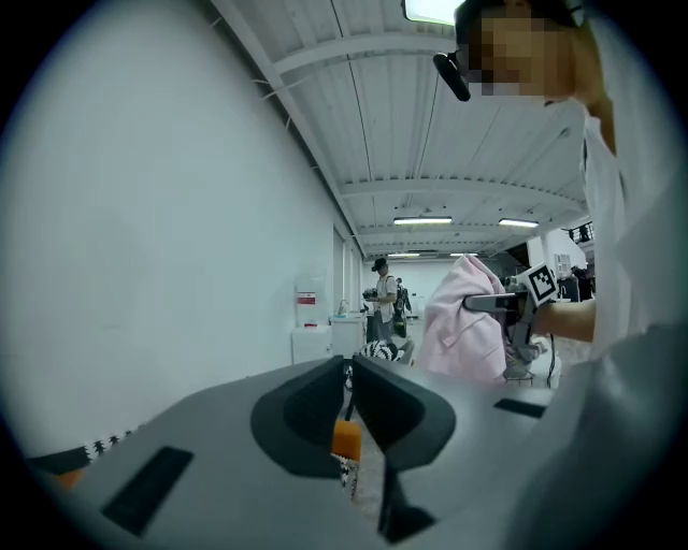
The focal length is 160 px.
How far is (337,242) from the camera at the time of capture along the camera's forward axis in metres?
3.283

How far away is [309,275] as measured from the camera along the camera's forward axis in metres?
1.373

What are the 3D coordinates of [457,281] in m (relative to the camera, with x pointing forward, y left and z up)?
(0.282, -0.223, -0.014)

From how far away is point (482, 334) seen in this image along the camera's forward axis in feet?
0.717

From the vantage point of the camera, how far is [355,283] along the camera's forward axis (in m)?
4.124

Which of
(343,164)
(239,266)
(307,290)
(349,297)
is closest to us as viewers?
(239,266)

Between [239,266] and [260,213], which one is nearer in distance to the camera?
[239,266]

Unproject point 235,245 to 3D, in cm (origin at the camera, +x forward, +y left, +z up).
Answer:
(79.9, 60.3, 16.4)

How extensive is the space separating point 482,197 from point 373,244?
8.999ft

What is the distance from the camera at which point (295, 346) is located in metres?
1.283

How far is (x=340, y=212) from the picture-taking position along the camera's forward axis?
3.136 meters

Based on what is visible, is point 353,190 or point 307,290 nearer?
point 307,290

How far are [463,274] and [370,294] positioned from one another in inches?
87.60

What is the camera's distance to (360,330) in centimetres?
224.4

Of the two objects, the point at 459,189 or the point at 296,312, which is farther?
the point at 459,189

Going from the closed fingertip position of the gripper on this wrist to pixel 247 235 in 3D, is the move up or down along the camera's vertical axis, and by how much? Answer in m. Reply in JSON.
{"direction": "up", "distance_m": 0.291}

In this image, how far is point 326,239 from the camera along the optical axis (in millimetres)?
2297

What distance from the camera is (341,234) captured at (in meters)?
3.351

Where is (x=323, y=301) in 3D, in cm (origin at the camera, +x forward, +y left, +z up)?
(134.8, 17.9, -22.4)

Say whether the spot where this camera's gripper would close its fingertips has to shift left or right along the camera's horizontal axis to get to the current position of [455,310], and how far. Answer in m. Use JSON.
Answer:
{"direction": "right", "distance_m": 0.194}

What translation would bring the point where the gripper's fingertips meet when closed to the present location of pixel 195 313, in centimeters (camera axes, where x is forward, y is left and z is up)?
(43.8, 65.6, -11.4)

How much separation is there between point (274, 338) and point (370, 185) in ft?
7.932

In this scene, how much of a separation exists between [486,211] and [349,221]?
3.128 metres

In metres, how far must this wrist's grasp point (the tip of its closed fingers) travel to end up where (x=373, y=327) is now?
2.588

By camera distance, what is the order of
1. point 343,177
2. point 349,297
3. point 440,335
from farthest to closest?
point 349,297
point 343,177
point 440,335

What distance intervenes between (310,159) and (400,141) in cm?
112.0

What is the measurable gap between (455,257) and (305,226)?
4.459 m
